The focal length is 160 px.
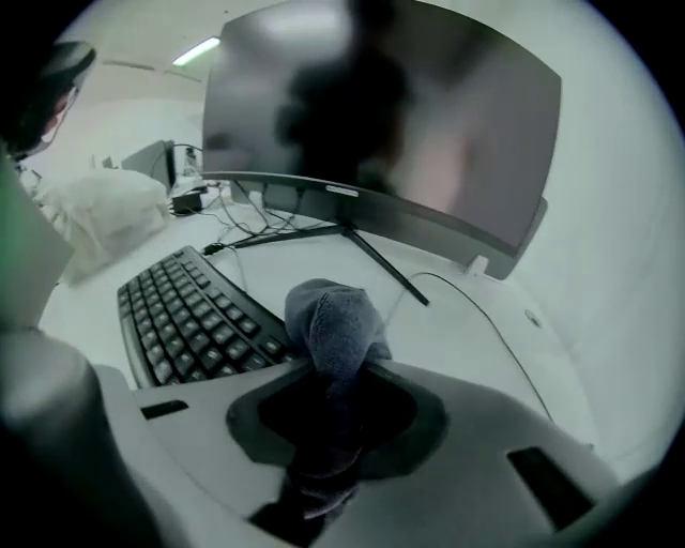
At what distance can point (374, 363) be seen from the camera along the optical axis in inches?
3.64

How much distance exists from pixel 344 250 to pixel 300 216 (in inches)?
6.96

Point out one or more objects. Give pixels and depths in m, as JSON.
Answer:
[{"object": "cloth", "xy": [331, 315], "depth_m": 0.094}]

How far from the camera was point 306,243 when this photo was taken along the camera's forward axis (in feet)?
0.96

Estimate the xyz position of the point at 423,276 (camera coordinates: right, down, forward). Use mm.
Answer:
(146, 1, 276)

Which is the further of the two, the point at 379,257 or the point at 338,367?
the point at 379,257

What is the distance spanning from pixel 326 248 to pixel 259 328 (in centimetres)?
19.4

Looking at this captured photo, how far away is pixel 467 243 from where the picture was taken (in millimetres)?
315

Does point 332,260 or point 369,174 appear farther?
point 332,260

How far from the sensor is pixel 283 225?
34.6cm

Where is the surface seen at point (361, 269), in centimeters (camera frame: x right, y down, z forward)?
(2.9, -1.1, 25.9)

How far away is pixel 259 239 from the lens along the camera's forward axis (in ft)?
0.88

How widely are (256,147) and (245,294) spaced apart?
0.785 feet

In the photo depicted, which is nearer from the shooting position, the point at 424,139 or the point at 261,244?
the point at 424,139

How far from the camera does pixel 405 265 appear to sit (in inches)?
11.52

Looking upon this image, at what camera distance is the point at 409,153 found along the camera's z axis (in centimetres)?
17.4

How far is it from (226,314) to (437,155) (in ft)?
0.99

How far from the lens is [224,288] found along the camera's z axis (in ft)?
0.48
